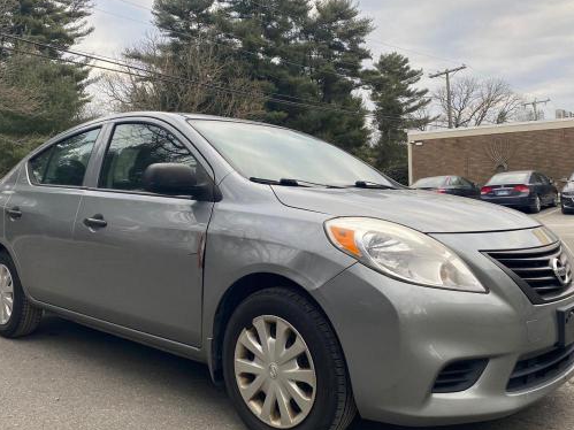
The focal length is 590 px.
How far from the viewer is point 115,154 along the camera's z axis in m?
3.80

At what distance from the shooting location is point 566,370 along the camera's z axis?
2751 mm

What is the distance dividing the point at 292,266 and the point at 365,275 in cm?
34

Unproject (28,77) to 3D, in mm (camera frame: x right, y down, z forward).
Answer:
(-11927, -6337, 26866)

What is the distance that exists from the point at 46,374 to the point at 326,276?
2208 mm

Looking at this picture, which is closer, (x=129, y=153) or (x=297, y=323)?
(x=297, y=323)

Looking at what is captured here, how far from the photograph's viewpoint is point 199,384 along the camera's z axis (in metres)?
3.54

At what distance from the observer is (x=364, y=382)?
240 cm

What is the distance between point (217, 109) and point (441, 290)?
3073 cm

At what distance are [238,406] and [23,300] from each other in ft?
7.49

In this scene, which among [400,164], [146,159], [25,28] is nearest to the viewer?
[146,159]

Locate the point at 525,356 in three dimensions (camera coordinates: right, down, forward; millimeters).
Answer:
(983, 587, 2471)

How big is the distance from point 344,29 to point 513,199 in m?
25.4

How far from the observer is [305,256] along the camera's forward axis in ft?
8.37

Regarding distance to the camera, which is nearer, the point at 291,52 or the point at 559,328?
the point at 559,328

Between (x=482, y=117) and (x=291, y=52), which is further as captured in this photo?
(x=482, y=117)

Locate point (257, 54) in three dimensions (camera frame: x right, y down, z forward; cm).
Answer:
(-176, -945, 3471)

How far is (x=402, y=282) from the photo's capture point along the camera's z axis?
7.75 ft

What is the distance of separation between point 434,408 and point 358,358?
35 centimetres

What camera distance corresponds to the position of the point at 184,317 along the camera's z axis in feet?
10.0

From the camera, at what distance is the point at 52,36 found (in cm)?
3294

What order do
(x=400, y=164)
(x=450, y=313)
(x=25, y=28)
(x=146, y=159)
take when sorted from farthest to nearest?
(x=400, y=164) > (x=25, y=28) > (x=146, y=159) > (x=450, y=313)

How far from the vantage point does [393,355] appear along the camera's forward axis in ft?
7.67
